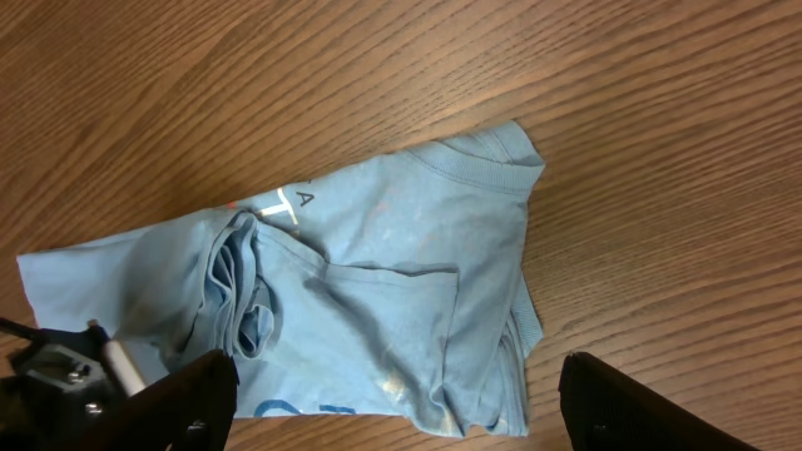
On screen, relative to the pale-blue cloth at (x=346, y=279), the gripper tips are lower.
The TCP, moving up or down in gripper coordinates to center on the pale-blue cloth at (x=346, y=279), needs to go 8.9 centimetres down.
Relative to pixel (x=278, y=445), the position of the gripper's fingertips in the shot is higher.
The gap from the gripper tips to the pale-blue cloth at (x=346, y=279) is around 20.5 centimetres.
